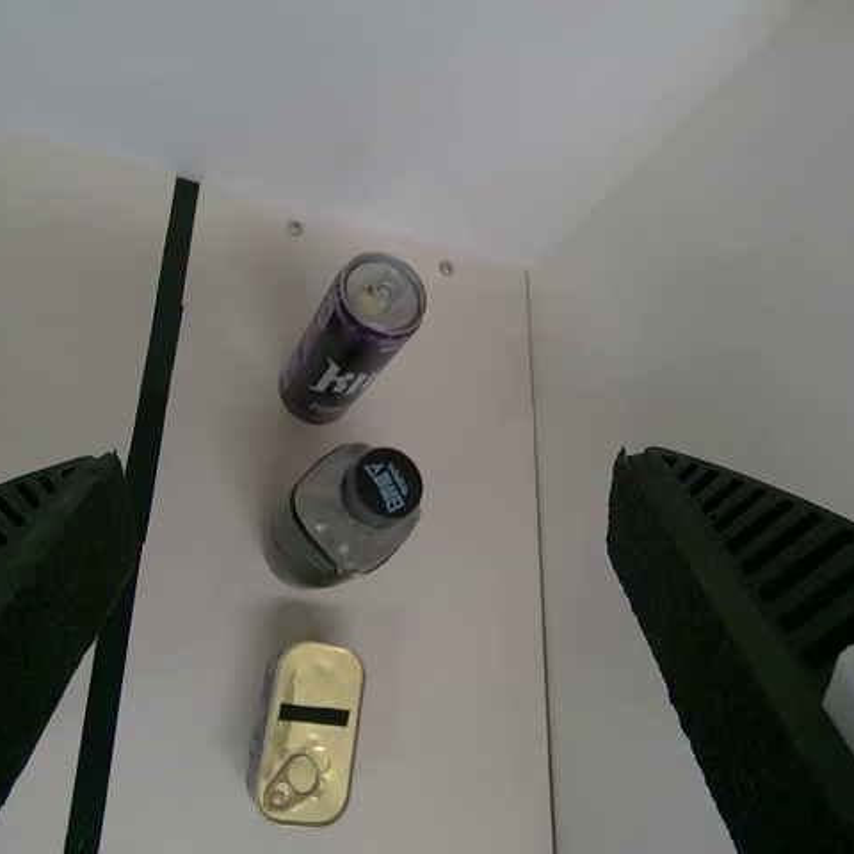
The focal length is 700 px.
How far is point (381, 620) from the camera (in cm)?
49.9
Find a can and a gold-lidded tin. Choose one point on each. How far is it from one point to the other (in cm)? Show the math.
Can: at (370, 312), depth ~ 40.7 cm
Gold-lidded tin: at (303, 748), depth ~ 40.8 cm
Offset across the image ~ 25.8 cm
Depth offset = 40.8 - 40.7 = 0.1 cm
Distance = sqrt(offset across the image**2 + depth offset**2) = sqrt(25.8**2 + 0.1**2) = 25.8 cm
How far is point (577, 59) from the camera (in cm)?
45.8
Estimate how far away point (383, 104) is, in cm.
49.3
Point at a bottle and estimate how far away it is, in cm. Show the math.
Location: (346, 516)
Opposite edges: (303, 477), (386, 560)
Size in the image = sqrt((386 - 303)**2 + (560 - 477)**2) = 117 px
Real size ~ 6.4 cm
Depth = focal length * real size / size in the image = 700 * 6.4 / 117 = 38.3 cm
